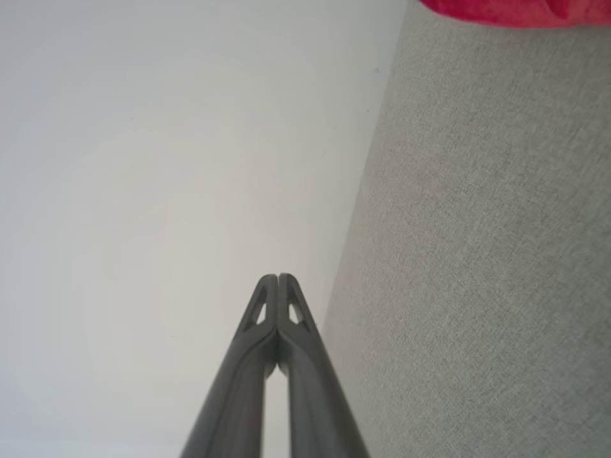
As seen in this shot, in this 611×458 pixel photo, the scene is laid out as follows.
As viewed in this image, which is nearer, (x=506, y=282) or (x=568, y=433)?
(x=568, y=433)

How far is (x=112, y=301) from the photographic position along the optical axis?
66.3cm

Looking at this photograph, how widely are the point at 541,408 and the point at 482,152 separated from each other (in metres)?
0.129

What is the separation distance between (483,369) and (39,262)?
0.765 metres

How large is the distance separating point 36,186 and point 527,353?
2.351ft

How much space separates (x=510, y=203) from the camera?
168mm

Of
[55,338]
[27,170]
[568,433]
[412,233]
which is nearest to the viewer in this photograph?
[568,433]

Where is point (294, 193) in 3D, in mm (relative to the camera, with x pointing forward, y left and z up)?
(622, 21, 69)

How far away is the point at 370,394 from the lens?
30.8 centimetres

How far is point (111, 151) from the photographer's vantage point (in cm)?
52.7

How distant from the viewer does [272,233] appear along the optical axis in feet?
2.143

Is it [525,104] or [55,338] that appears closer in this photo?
[525,104]

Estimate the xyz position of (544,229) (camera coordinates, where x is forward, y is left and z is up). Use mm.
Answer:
(149, -106, 0)

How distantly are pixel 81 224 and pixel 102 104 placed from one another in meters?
0.238

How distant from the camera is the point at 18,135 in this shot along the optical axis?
486mm

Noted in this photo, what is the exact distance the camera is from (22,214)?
545mm

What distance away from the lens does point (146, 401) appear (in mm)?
818
